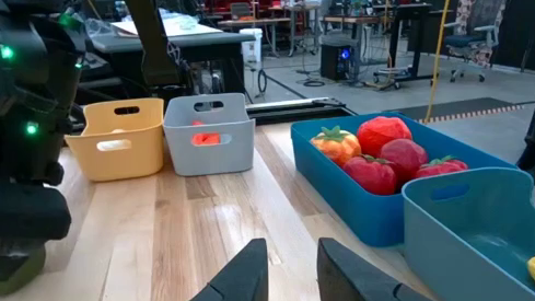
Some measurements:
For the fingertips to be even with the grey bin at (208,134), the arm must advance 43cm.
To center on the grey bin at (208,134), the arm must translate left.
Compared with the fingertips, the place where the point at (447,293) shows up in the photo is lower.
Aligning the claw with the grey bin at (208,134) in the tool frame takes 9cm left and 4cm down.
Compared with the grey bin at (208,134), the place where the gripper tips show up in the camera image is lower.
